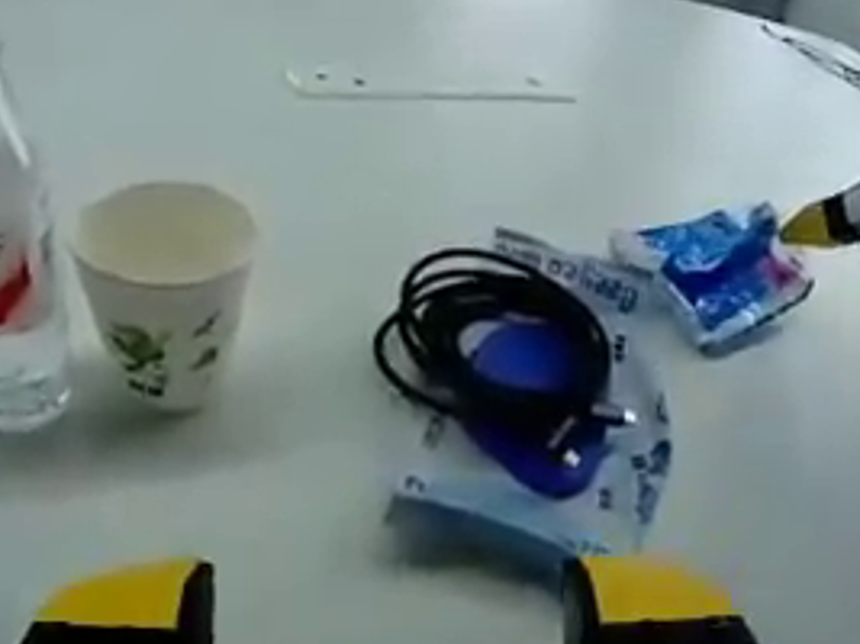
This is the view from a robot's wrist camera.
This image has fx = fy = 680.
Making a two-panel strip of the blue tissue pack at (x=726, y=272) and the paper cup arranged as they are in the photo, which panel goes on the right, the blue tissue pack or the paper cup? Return JSON.
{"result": "the blue tissue pack"}

If the two were slid sideways, each keeping its distance from the camera, until they overlapped in the picture, which of the blue-and-white packet at (x=452, y=481) or the blue tissue pack would be on top? Return JSON.
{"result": "the blue-and-white packet"}

If the image is split into two equal columns numbered 0 and 1 from the left, which holds the paper cup, column 0 or column 1? Return JSON.
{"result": "column 0"}

If the blue tissue pack were moved slightly leftward in the frame, would it get farther from the blue-and-white packet at (x=452, y=481) in the image? Return JSON.
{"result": "no"}

If detections are sorted by top-left-origin y in descending order, which comes first, the blue-and-white packet at (x=452, y=481) or the paper cup? Return JSON.
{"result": "the blue-and-white packet"}

Would `dist(the paper cup) < dist(the blue tissue pack)` evaluate to true, with dist measured from the camera? Return JSON.
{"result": "yes"}

